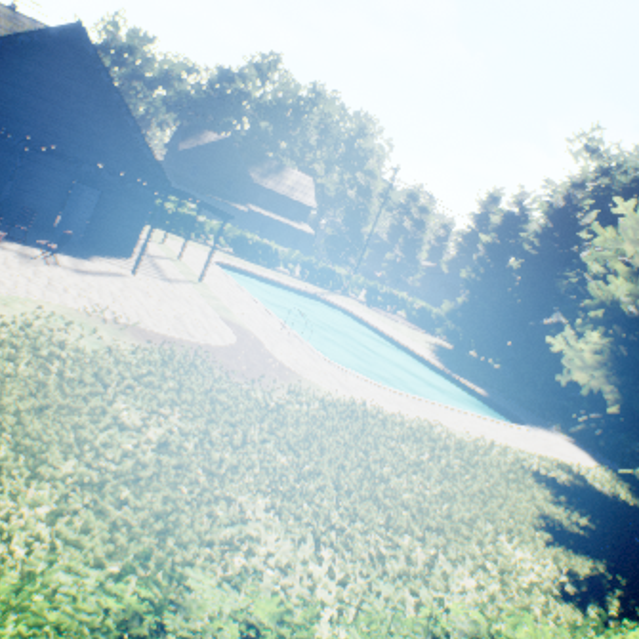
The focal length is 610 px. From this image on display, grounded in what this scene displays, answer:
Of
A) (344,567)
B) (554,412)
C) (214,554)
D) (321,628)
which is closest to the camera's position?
(321,628)

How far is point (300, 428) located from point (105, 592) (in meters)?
9.67

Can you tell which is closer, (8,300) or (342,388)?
(8,300)

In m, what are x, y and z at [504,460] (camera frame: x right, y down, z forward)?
(5.18, 3.78, 17.91)

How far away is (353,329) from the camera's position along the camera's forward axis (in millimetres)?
39280

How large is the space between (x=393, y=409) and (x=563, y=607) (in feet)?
28.4

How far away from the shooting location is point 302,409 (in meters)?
14.7

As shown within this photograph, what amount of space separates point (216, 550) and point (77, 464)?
211 centimetres

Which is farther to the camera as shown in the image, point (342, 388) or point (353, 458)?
point (342, 388)

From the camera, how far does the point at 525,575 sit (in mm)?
10890

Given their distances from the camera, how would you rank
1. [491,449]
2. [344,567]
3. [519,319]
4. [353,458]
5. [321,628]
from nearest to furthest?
[321,628]
[344,567]
[353,458]
[491,449]
[519,319]

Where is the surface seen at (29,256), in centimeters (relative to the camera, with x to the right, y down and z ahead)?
(-867, -198, 1842)

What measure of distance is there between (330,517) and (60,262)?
44.1ft

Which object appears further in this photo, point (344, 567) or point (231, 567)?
point (344, 567)

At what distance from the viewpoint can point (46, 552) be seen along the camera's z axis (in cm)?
657

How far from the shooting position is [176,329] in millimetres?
17211

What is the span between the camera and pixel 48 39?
21.3 meters

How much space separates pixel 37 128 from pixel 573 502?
844 inches

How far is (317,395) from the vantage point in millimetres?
16440

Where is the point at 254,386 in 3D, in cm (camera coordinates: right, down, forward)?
(-153, 147, 1504)

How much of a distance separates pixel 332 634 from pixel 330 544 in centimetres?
192

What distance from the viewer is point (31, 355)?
1123 cm

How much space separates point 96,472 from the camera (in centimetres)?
844
